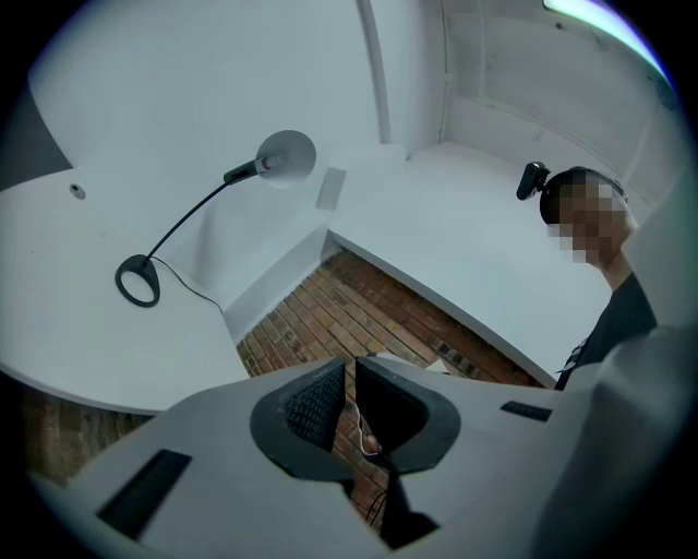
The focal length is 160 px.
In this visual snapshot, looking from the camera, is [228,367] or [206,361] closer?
[206,361]

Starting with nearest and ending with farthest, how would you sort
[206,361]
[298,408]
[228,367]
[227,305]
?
[298,408]
[206,361]
[228,367]
[227,305]

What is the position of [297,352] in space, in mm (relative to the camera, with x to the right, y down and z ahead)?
(-196, 299, 623)

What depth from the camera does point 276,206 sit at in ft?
2.21

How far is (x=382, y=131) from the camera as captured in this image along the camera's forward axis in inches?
31.83

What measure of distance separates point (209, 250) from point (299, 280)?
42.1 centimetres

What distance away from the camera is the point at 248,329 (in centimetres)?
70.6

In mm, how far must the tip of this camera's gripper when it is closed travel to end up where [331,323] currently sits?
575

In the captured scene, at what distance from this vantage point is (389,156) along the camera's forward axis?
2.660 ft

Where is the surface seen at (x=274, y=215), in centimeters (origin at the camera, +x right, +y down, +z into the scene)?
(-32.1, -28.3, 68.5)

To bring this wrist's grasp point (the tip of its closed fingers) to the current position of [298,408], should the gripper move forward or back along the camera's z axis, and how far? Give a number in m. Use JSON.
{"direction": "back", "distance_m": 0.048}

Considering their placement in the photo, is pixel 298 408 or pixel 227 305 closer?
pixel 298 408

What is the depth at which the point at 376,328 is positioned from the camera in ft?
2.03

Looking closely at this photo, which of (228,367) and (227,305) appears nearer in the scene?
(228,367)

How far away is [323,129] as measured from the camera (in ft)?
1.99

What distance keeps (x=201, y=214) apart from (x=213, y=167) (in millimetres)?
173

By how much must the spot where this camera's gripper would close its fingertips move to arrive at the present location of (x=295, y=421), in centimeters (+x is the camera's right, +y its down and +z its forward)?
(-3.1, 1.2, -5.1)

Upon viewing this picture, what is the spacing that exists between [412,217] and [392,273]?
11.72 inches

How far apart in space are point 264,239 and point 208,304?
1.208ft

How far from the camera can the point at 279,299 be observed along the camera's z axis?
76.5 centimetres

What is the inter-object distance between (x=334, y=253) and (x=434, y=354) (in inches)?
25.82

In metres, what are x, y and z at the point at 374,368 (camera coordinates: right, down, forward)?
(0.017, 0.052, 0.087)

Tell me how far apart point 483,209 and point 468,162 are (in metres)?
0.64

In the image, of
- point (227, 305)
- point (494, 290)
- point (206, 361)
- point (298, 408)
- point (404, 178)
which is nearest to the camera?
point (298, 408)

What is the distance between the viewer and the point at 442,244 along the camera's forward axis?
1.952 ft

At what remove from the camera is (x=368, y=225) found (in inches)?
28.49

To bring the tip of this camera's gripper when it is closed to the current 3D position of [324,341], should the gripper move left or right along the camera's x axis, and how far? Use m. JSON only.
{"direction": "left", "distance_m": 0.092}
